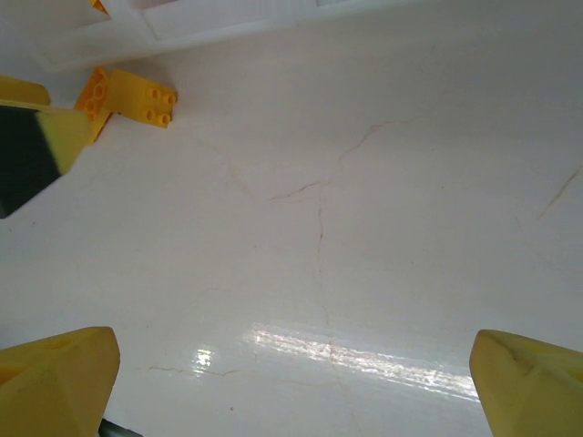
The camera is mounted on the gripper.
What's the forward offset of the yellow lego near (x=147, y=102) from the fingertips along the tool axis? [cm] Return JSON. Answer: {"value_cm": 21.0}
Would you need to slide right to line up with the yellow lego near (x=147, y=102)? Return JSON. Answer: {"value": false}
